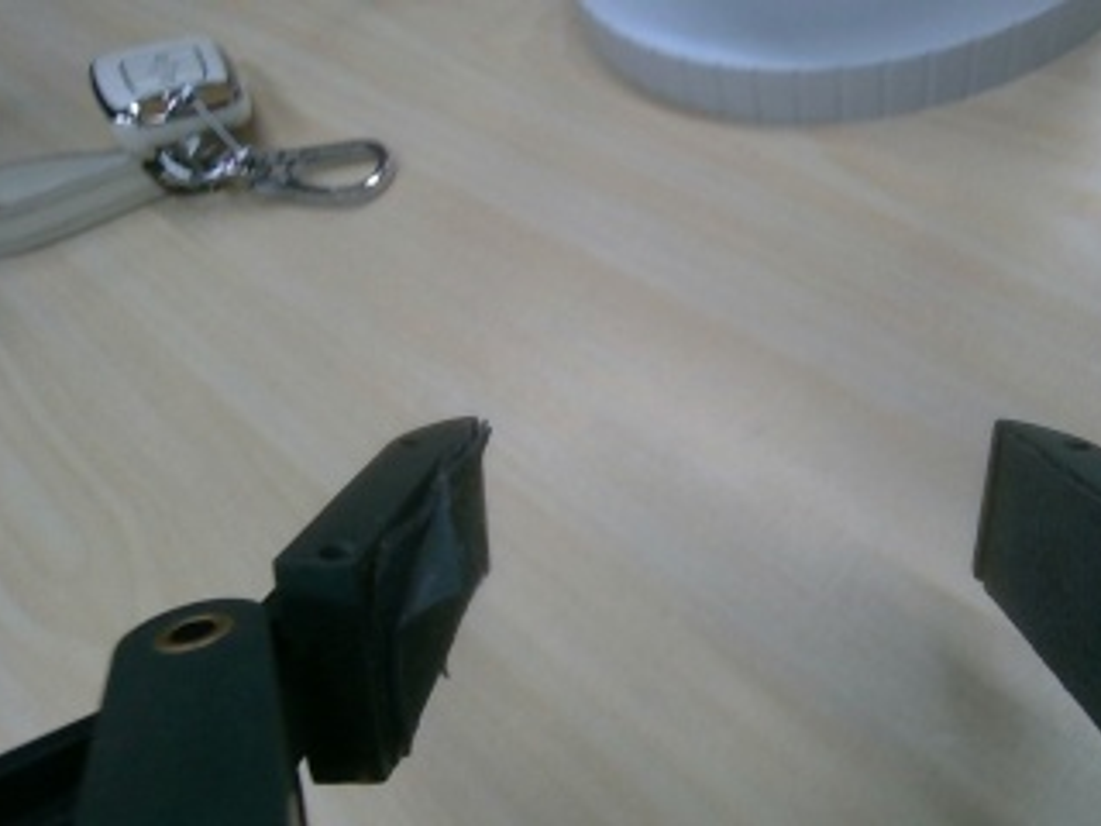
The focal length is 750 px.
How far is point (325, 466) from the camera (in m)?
0.168
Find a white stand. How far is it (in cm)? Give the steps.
Position in the image: (772, 60)
Opposite edges: (610, 61), (1044, 61)
Apparent size = 1044 - 610 = 434 px
Real size ≈ 11.2 cm
Distance from the camera = focal length · real size / apparent size = 750 · 11.2 / 434 = 19.4 cm
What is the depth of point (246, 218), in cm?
21.8
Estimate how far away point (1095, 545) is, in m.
0.074
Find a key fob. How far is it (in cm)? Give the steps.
Position in the image: (156, 77)
Opposite edges: (108, 112), (232, 70)
Apparent size = √((232 - 108)² + (112 - 70)²) = 131 px
Real size ≈ 3.5 cm
Distance from the camera = focal length · real size / apparent size = 750 · 3.5 / 131 = 20.0 cm
